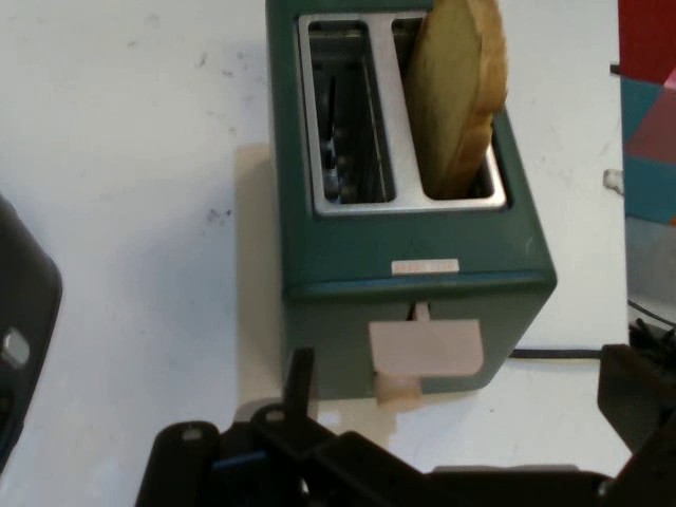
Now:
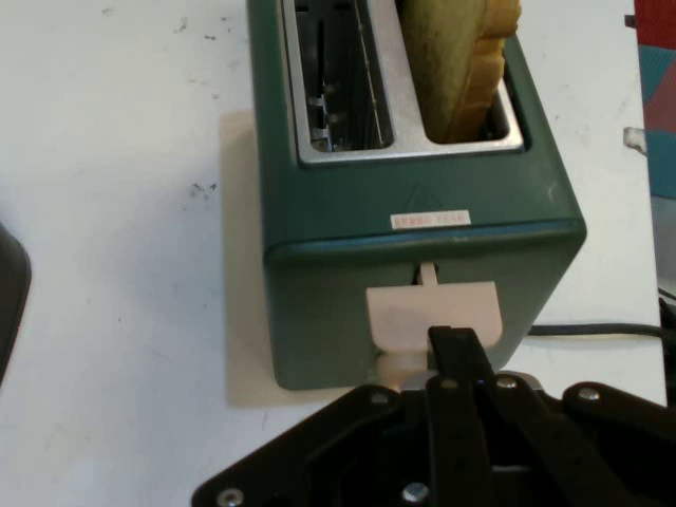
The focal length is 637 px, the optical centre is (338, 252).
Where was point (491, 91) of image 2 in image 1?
[480, 155]
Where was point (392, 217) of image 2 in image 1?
[393, 263]
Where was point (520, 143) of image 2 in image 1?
[503, 202]
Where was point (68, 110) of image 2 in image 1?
[96, 137]
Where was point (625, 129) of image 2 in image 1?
[606, 171]
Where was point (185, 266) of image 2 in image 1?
[202, 286]
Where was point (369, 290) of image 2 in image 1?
[371, 324]
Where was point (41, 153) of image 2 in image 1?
[72, 177]
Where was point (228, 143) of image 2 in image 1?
[243, 173]
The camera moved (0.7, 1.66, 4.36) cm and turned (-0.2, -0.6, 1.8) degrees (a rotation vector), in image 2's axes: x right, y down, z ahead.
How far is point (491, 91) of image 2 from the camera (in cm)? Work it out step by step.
In image 1: (480, 155)
Lens distortion: small
Without the rotation = (480, 155) rotated by (0.2, 0.6, -1.8) degrees = (484, 148)
Parallax in y = 148 − 91 = 57 px
Pixels from centre = 148 − 252 = -104 px
Depth = (focal length × move down − pixels from centre × move ahead) / parallax = (637 × 1.66 − (-104) × 4.36) / 57 = (1057.42 − (-453.44)) / 57 = 1510.86 / 57 = 26.5 cm
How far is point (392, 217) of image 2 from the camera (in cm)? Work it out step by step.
In image 1: (393, 263)
Lens distortion: small
Without the rotation = (393, 263) rotated by (0.2, 0.6, -1.8) degrees = (400, 259)
Parallax in y = 259 − 217 = 42 px
Pixels from centre = 259 − 252 = 7 px
Depth = (focal length × move down − pixels from centre × move ahead) / parallax = (637 × 1.66 − 7 × 4.36) / 42 = (1057.42 − 30.52) / 42 = 1026.9 / 42 = 24.5 cm
